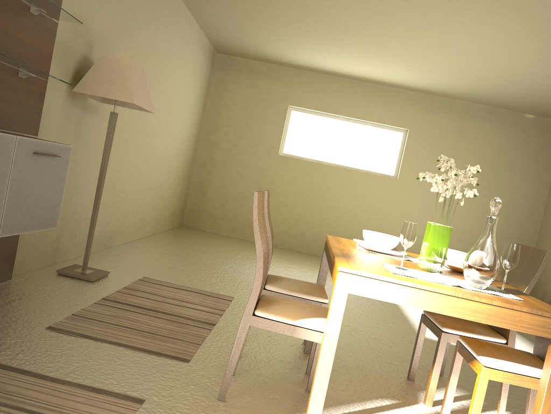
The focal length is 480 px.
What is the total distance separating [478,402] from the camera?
2224 millimetres

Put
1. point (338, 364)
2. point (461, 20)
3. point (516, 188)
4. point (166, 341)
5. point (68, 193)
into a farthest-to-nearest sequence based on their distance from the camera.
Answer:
point (516, 188) > point (461, 20) > point (68, 193) > point (338, 364) > point (166, 341)

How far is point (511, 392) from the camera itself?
10.8 ft

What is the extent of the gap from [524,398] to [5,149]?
3.57 metres

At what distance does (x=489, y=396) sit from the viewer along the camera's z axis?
10.2 ft

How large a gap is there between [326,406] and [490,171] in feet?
21.2

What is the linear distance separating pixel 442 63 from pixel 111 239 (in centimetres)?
458

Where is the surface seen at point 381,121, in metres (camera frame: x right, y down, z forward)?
(1.75, -1.42, 7.90)

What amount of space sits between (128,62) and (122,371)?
2390 millimetres

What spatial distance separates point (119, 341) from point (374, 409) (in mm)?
1474

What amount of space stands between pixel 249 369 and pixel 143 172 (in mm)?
3595

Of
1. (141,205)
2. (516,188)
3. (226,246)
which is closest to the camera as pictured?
(141,205)

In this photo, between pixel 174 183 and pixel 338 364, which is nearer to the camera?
pixel 338 364

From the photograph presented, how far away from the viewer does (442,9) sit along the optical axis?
4.52 metres

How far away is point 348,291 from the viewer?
201cm

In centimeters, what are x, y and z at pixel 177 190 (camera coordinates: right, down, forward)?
(-152, -25, 740)

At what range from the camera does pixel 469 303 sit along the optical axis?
1.97 metres

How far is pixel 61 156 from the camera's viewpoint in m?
3.08

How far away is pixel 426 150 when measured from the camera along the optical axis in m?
7.87

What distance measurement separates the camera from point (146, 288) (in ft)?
12.9

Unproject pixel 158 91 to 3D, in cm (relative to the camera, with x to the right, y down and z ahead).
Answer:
(-139, -137, 567)

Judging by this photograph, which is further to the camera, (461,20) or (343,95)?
(343,95)
